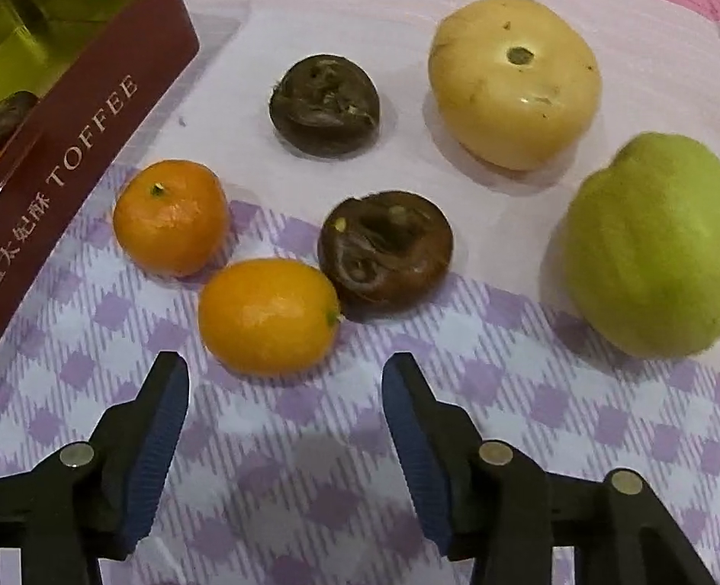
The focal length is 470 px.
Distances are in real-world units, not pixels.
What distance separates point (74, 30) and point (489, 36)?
24.9 centimetres

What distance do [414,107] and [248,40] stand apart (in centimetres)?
9.3

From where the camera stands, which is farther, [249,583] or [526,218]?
[526,218]

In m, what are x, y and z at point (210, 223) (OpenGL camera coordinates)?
(-0.048, 0.022, -0.143)

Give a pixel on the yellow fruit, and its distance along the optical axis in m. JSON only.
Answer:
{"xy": [514, 81], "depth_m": 0.138}

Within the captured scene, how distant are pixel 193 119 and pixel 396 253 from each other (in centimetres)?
11.5

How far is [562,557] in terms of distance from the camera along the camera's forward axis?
0.411ft

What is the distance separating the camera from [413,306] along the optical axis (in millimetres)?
156

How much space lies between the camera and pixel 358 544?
0.424 ft

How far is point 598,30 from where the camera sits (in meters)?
0.205

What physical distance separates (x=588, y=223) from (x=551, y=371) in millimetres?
51

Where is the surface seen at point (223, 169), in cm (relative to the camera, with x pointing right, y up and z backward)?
(-5.4, 4.9, -17.7)

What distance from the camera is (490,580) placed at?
5.6cm

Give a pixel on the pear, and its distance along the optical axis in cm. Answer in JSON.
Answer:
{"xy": [661, 244], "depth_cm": 10.2}

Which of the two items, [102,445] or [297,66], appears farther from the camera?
[297,66]

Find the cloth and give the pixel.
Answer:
(669,488)

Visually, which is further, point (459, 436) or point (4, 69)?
point (4, 69)

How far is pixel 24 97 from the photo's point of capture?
17.4 cm

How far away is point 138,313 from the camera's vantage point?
0.512 ft

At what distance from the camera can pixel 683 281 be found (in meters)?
0.101
